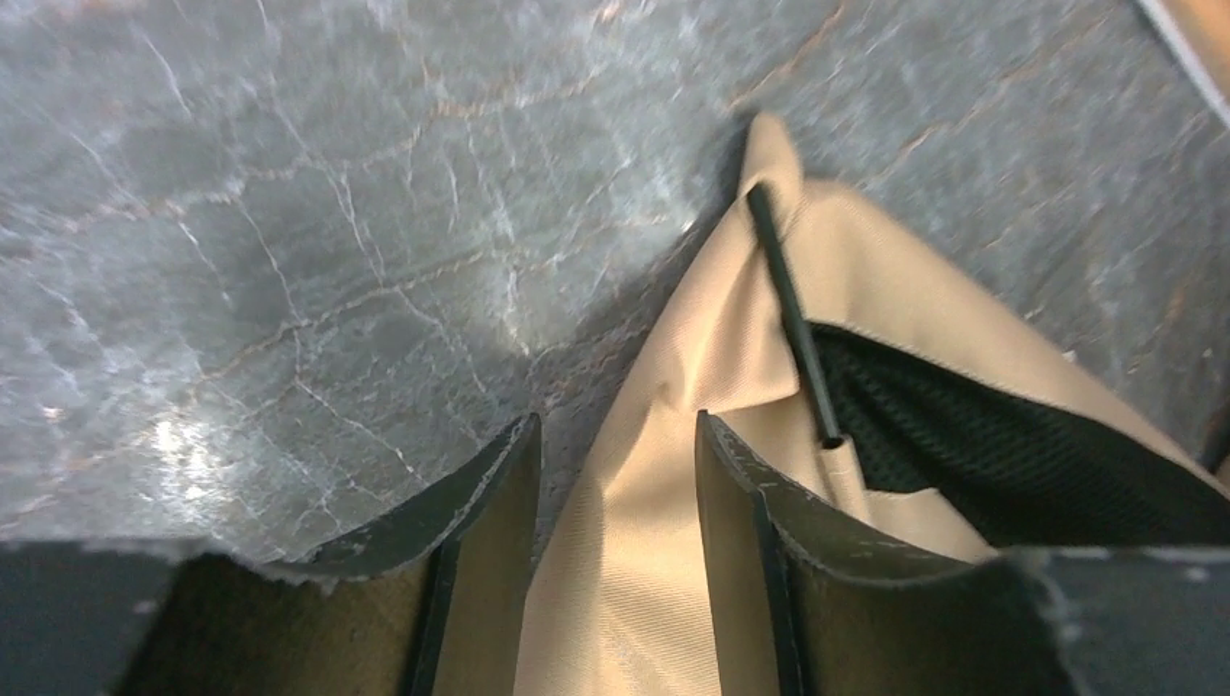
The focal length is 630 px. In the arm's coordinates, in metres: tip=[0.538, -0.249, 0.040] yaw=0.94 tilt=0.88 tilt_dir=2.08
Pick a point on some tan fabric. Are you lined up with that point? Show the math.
Tan fabric: pixel (617, 637)
Where the gripper would land, going straight down: (572, 407)
Offset right in the picture ~ 0.011 m
Offset up in the picture ~ -0.069 m
Picture right, in the arm's axes = (cos(yaw), sin(yaw)) = (cos(0.94), sin(0.94)) = (0.590, 0.808)
Picture up, in the arm's axes = (-sin(yaw), cos(yaw)) = (-0.808, 0.590)
Move = offset right * picture right + offset up * picture up = 0.011 * (0.590, 0.808) + (-0.069) * (-0.808, 0.590) = (0.062, -0.032) m
New position = tip + move = (0.538, -0.249) + (0.062, -0.032) = (0.600, -0.281) m
Distance to move = sqrt(0.062**2 + (-0.032)**2) = 0.070 m
Lined up (within 0.02 m)? 0.070 >= 0.02, so no
